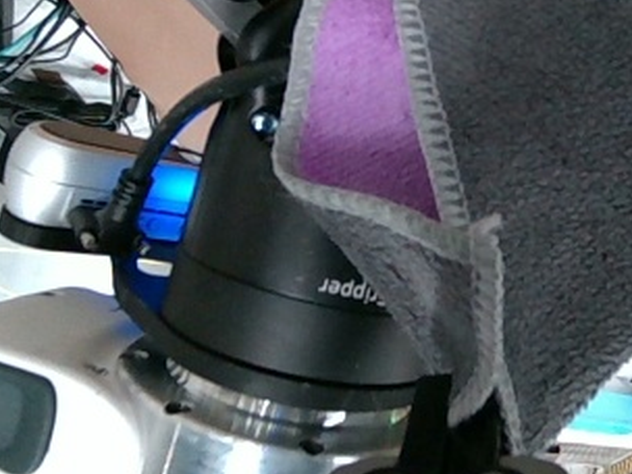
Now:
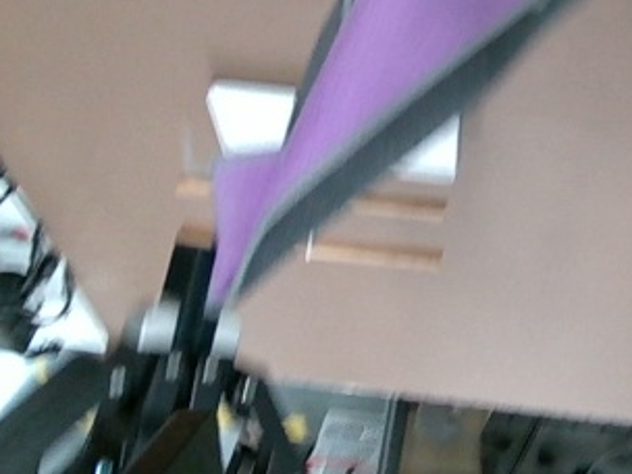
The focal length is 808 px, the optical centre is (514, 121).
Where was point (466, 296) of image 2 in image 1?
hidden
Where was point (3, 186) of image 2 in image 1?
[74, 19]
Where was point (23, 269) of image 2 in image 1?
[109, 99]
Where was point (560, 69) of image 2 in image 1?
out of view
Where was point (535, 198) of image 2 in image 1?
out of view
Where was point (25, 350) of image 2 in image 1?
hidden
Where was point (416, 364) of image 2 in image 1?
hidden
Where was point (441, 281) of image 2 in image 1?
hidden
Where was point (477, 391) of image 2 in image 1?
hidden
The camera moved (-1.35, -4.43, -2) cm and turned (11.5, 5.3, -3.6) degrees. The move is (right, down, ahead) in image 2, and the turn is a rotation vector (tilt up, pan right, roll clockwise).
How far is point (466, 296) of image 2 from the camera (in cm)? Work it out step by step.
Match in image 1: hidden, so can't triangulate
Estimated depth ≈ 102.1 cm
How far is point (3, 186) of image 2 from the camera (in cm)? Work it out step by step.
Match in image 1: (74, 19)
Lens distortion: too large to triangulate
Estimated depth ≈ 93.4 cm
